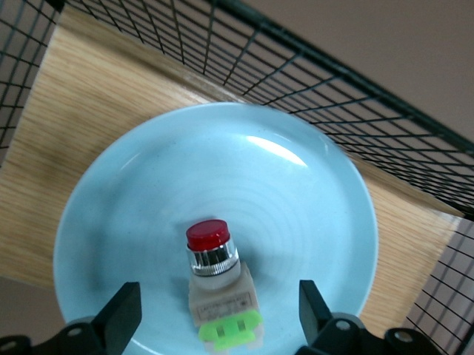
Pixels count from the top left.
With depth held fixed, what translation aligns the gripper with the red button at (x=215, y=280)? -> 0.3 cm to the left and 0.8 cm up
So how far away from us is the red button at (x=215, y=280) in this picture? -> 15.7 cm
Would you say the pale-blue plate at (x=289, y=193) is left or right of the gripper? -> right
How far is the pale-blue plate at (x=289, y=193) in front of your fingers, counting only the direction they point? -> 1.9 cm
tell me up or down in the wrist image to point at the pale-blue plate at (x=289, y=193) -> up
